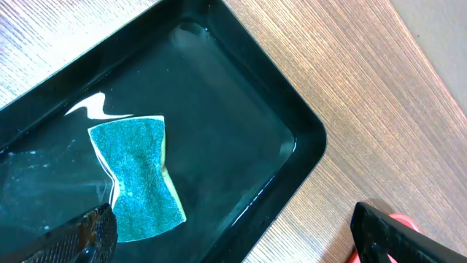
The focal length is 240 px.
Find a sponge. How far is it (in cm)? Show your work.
Position in the image: (139, 175)
Endpoints: (124, 119), (152, 237)
Span in the image = √((152 - 124)² + (237 - 119)²) = 121 px
Physical span ≈ 8.7 cm
Depth = focal length × physical span / span in the image = 240 × 8.7 / 121 = 17.3 cm
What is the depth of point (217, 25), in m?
0.219
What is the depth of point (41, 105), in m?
0.164
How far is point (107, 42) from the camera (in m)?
0.168
